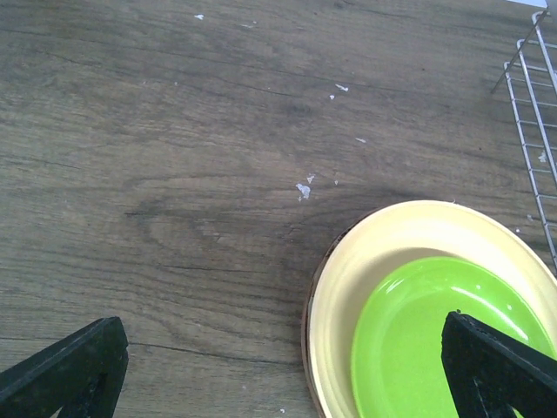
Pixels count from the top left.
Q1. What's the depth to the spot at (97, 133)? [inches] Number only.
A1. 12.0

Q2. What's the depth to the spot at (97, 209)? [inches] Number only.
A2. 10.8

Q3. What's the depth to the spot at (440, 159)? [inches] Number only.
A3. 13.7

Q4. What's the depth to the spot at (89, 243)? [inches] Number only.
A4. 10.3

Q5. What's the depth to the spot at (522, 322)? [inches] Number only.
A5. 9.5

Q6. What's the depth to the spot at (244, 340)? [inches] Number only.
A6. 9.8

